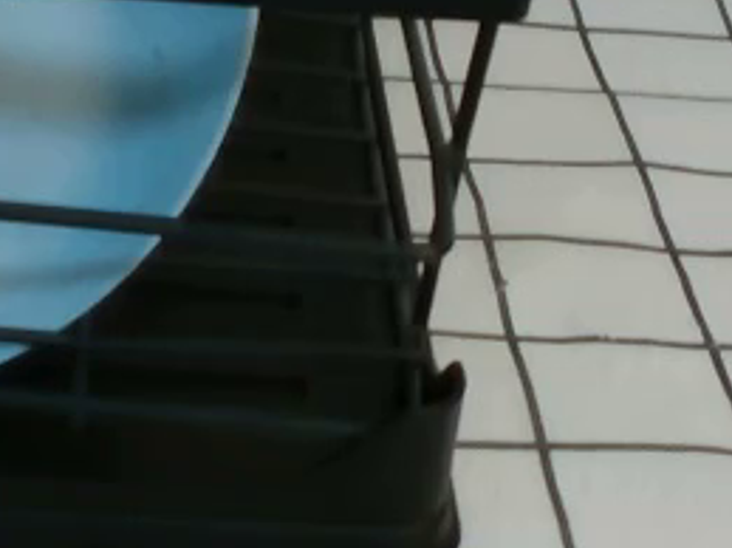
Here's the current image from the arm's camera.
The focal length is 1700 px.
Q1. Work out how far the dish rack at pixel <405, 481> is from the camera's viewpoint.
A1. 13.4 inches

Q2. Between pixel <645, 238> and pixel <77, 507>, which is at greater depth?
A2. pixel <645, 238>

Q3. Which one is closer to the lens, pixel <569, 153> or pixel <38, 35>, in this image?
A3. pixel <38, 35>

Q4. What's the 3D distance the dish rack at pixel <405, 481> to pixel <267, 317>?
A4. 2.5 inches

Q5. So how far away from us is pixel <597, 103> in this picture?
A5. 20.6 inches

Q6. Depth estimate for pixel <267, 317>, please.
A6. 15.2 inches

Q7. From where this photo was taken, how far away is pixel <1, 21>?
A7. 13.2 inches

Q8. Distance, pixel <1, 21> to pixel <597, 103>?
A8. 9.2 inches

